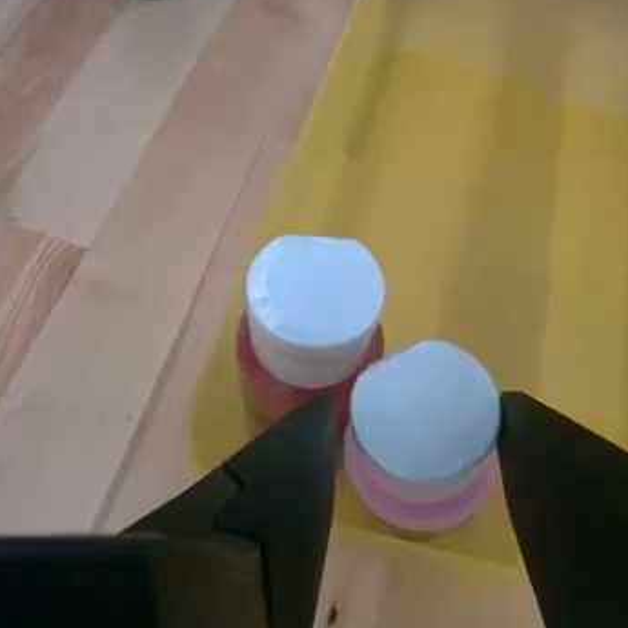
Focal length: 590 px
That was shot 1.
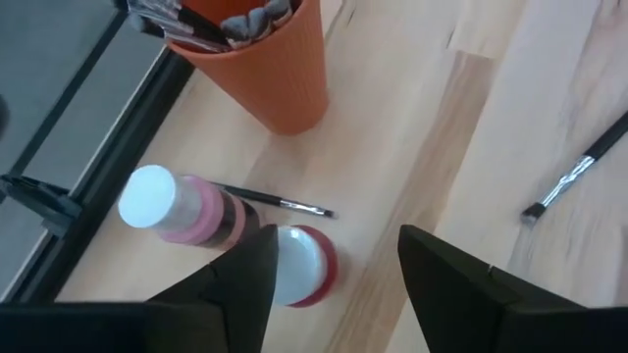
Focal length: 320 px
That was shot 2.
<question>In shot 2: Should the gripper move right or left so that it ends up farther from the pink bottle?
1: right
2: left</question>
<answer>1</answer>
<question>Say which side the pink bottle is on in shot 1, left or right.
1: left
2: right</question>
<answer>2</answer>
